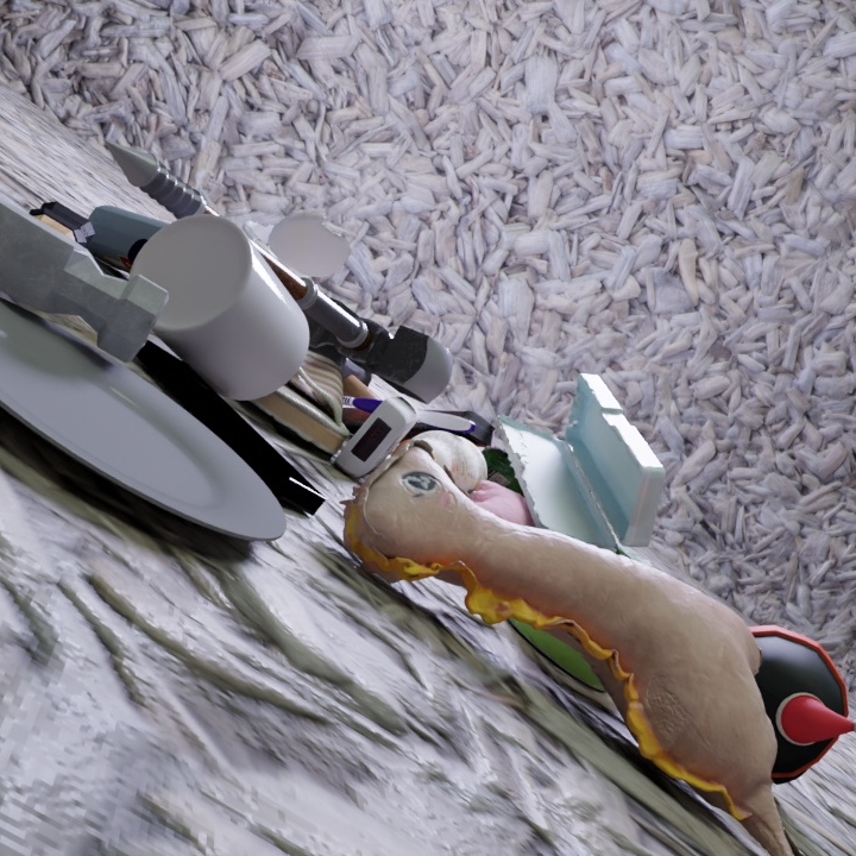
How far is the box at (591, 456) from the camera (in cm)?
86.0
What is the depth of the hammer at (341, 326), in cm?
75.5
